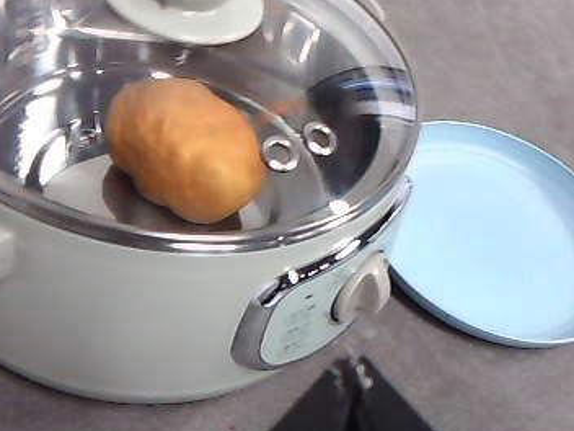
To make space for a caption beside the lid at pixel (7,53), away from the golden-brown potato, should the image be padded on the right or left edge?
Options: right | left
left

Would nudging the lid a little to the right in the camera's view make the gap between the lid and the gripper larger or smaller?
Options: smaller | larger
smaller

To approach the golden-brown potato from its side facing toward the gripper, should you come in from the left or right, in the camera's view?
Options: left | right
right

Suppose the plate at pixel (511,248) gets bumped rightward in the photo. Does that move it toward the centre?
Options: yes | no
no

